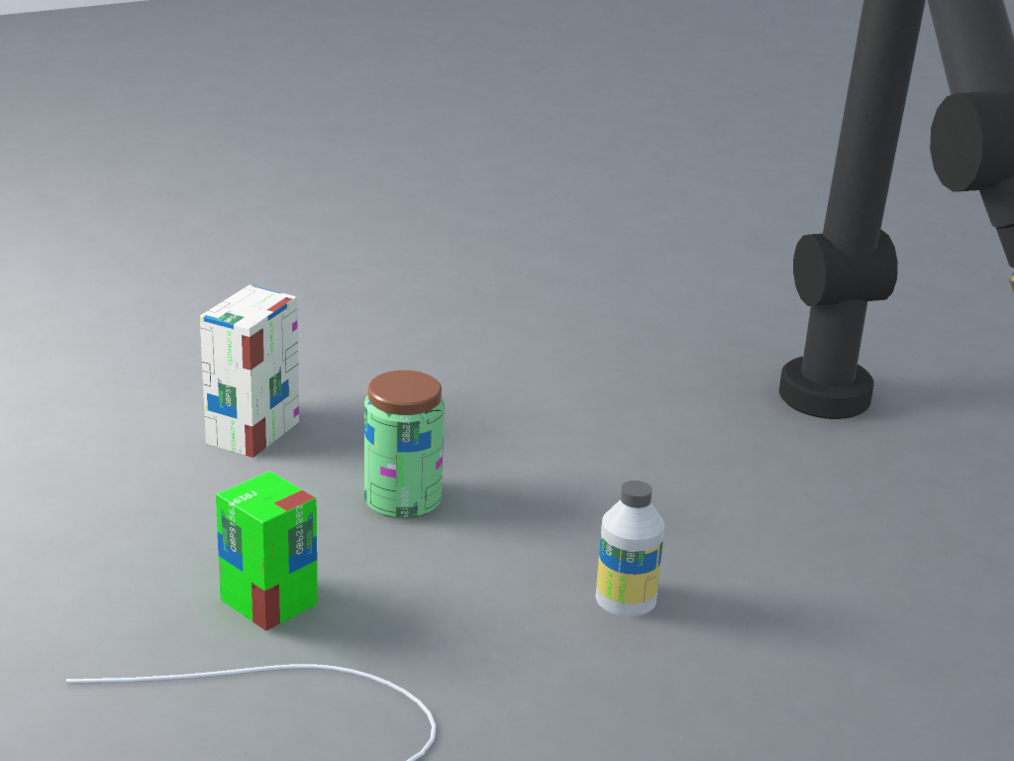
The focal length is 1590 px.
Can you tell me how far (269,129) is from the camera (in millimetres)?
2824

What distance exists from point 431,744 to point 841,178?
0.846 metres

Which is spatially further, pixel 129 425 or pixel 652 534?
pixel 129 425

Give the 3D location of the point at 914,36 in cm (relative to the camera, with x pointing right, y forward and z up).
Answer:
(44.8, 175.4, 37.9)

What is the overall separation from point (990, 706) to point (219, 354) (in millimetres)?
886

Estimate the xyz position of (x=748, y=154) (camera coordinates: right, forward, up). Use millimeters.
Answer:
(427, 2824, 401)

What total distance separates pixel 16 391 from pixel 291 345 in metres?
0.362

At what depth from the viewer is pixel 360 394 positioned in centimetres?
195.9

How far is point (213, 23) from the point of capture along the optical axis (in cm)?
342.1

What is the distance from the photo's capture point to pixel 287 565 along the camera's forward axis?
1.515 meters

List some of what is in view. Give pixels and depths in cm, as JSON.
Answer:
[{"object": "box", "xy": [250, 370], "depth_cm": 176.0}]

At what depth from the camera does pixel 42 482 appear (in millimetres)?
1746

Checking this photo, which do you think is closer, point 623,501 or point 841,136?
point 623,501

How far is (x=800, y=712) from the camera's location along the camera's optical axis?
1.455m

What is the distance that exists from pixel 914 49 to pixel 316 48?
177.1cm

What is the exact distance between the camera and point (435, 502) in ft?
5.648

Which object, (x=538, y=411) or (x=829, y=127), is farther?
(x=829, y=127)

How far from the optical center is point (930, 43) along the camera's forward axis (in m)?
3.547
